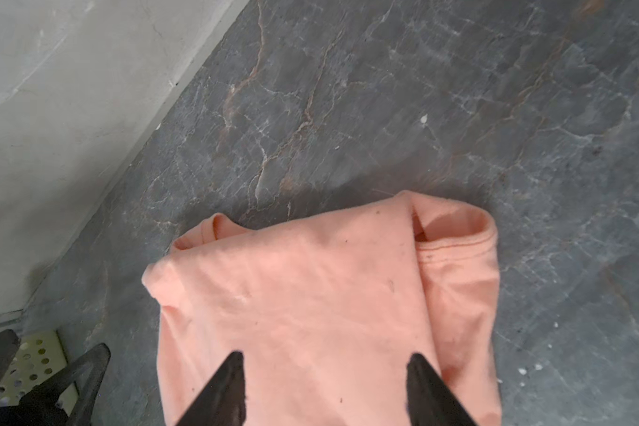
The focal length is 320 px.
Would the gripper still be short of the peach fabric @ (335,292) after advancing 20 cm in the direction it points?
A: Yes B: No
Answer: B
Relative to my fingertips, how far to the side is the peach fabric?
Answer: right: 0.7 cm
